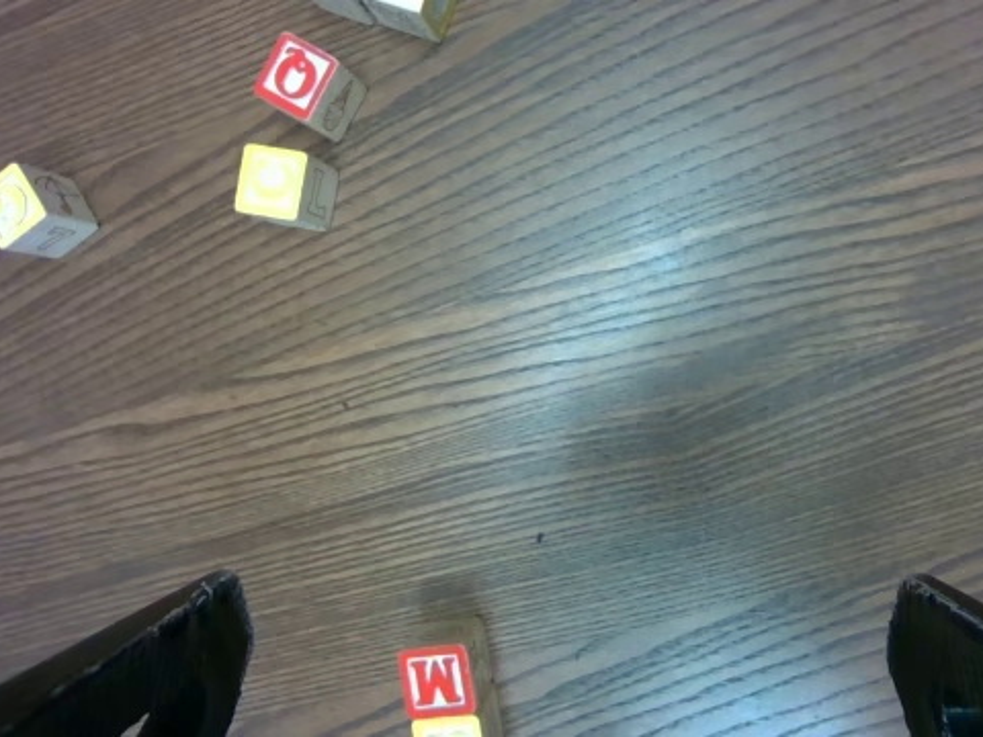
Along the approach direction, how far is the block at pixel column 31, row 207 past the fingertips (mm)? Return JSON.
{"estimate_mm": 229}
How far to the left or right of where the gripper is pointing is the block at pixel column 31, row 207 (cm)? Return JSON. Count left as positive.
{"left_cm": 24.5}
